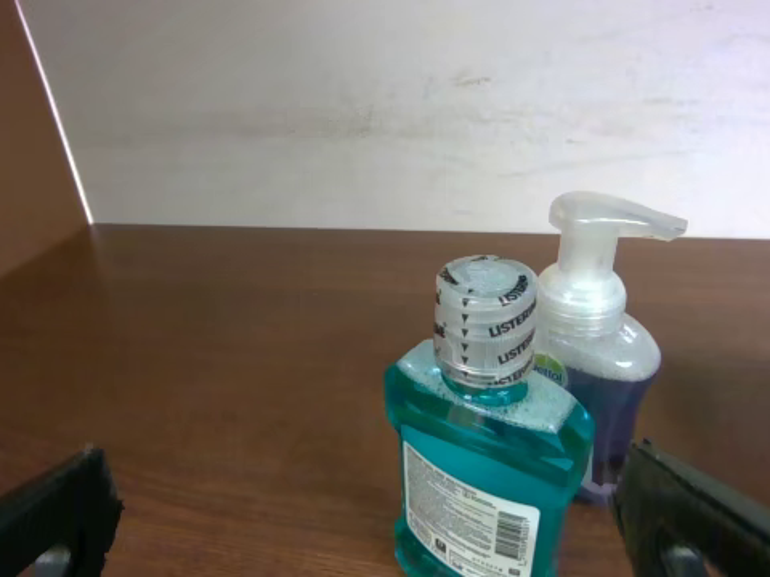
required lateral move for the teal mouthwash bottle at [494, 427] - right
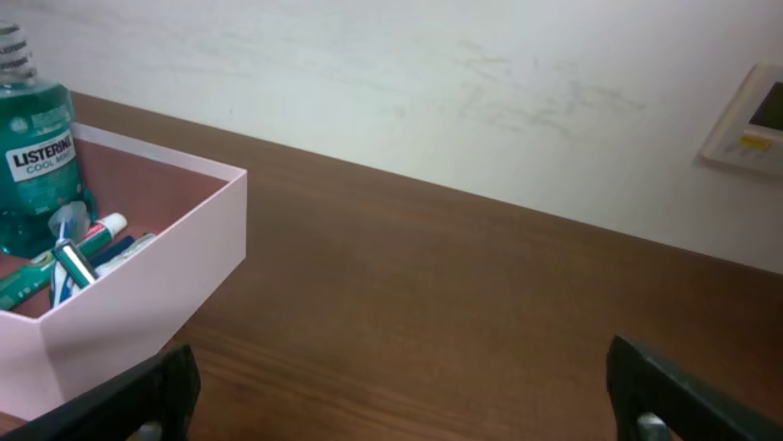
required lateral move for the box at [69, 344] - left
